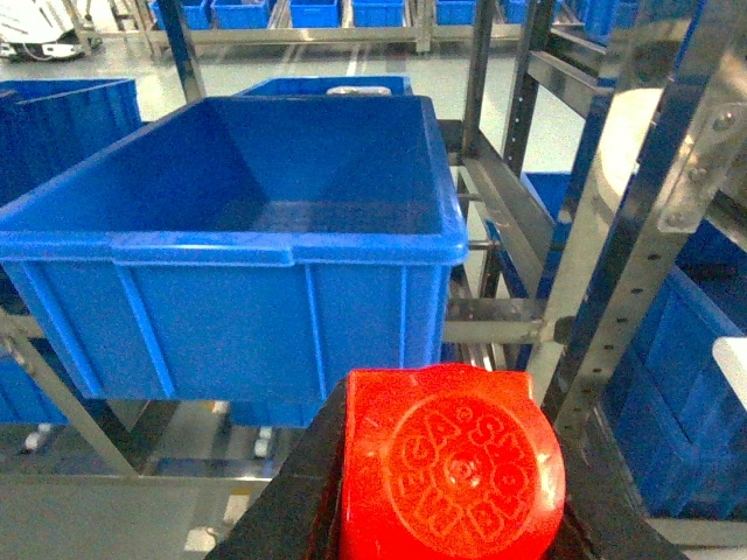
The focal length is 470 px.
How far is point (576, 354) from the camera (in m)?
0.62
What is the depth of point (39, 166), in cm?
78.4
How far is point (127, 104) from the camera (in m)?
1.04
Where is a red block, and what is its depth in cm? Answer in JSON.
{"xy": [455, 475], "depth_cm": 6.6}
